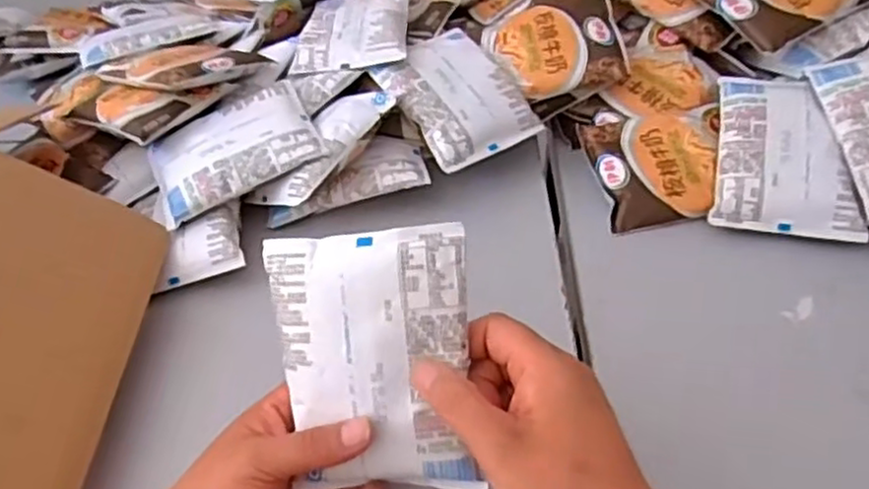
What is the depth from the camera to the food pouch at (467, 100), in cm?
57.9
